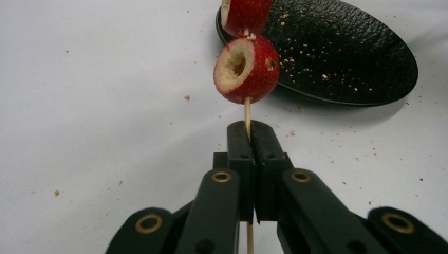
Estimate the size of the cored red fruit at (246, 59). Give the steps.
Real span ≈ 2.2 cm
Opposite edges: (246, 37), (246, 97)
Apparent span = 97 - 37 = 60 px
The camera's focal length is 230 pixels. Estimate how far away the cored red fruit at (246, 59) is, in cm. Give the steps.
Distance = focal length × real span / apparent span = 230 × 2.2 / 60 = 8.4 cm
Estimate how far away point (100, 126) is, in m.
0.163
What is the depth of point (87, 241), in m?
0.119
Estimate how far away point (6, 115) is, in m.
0.159
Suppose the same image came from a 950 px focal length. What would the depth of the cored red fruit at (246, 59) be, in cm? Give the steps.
Distance = focal length × real span / apparent span = 950 × 2.2 / 60 = 34.8 cm
